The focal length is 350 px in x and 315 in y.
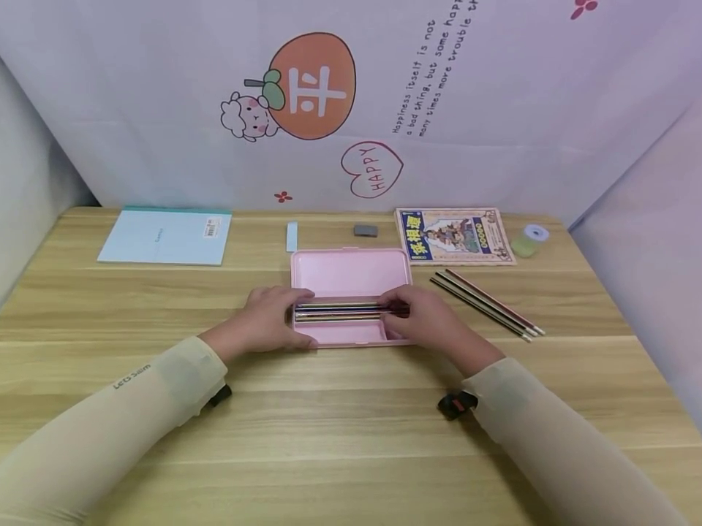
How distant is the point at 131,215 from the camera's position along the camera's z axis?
62.5 cm

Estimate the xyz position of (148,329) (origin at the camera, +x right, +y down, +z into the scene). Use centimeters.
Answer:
(-29.7, 10.9, 48.4)

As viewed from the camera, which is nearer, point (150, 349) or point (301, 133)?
point (150, 349)

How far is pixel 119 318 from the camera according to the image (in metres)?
0.50

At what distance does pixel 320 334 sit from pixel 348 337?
0.04 m

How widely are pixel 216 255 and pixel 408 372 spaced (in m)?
0.38

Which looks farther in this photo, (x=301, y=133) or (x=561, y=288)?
(x=561, y=288)

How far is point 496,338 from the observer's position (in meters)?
0.57

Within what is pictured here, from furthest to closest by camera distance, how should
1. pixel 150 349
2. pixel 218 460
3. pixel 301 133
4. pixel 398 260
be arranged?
pixel 398 260 → pixel 301 133 → pixel 150 349 → pixel 218 460

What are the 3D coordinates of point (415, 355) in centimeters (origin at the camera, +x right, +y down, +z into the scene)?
(9.5, 15.4, 53.0)

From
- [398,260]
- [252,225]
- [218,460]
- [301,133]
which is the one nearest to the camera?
[218,460]

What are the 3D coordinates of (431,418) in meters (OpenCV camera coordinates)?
(0.107, 0.232, 0.479)

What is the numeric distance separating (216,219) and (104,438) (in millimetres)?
442

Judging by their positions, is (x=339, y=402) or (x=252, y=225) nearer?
(x=339, y=402)

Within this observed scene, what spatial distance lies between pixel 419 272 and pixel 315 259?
19.5 centimetres

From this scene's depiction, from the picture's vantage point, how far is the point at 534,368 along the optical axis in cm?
55.0

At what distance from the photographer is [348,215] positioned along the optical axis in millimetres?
727

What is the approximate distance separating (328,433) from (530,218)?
60.2 cm

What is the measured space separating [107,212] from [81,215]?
47 millimetres

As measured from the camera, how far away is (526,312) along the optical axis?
2.006 feet

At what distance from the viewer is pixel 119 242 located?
0.58 meters

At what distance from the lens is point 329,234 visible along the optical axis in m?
0.67

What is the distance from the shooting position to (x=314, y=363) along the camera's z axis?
504 mm
